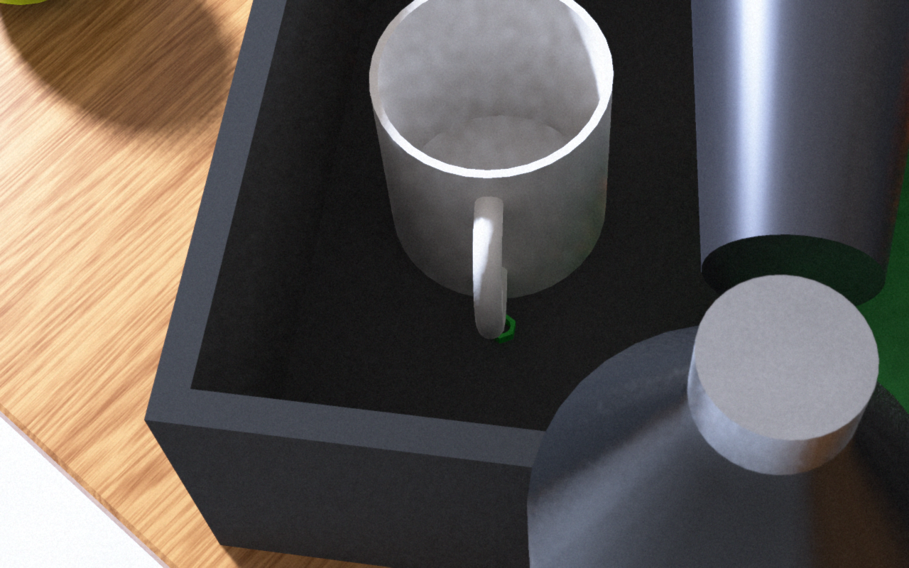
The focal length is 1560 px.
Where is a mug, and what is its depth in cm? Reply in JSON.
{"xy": [491, 118], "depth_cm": 64.5}
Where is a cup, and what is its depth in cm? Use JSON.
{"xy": [800, 139], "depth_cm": 50.0}
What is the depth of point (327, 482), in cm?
49.4
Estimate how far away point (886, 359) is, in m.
0.586
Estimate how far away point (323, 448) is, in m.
0.466
